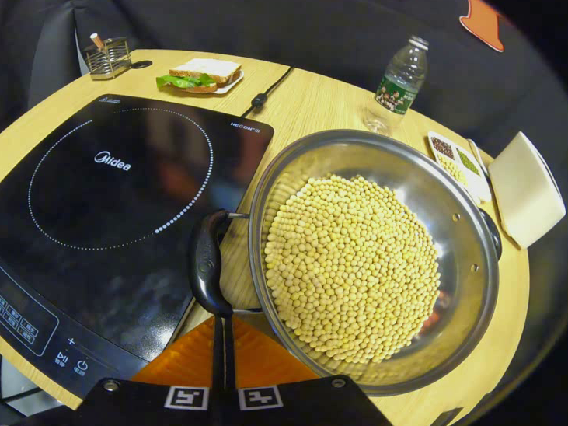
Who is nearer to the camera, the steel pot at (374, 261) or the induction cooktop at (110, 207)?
the induction cooktop
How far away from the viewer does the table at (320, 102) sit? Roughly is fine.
about 42 centimetres
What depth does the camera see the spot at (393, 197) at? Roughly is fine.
about 30 centimetres
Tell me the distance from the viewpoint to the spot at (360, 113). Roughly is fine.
about 43 centimetres
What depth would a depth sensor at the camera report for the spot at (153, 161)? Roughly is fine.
about 20 centimetres
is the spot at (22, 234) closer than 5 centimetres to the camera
no
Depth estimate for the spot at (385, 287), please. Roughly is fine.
about 22 centimetres
